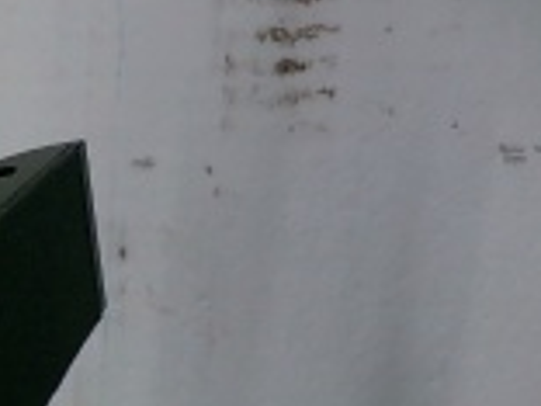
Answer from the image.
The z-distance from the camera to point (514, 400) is 245 millimeters.
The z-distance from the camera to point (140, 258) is 269 millimeters.
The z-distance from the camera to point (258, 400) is 263 millimeters.
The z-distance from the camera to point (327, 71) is 254 millimeters.
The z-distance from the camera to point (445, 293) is 249 millimeters.
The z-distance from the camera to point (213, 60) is 262 millimeters.
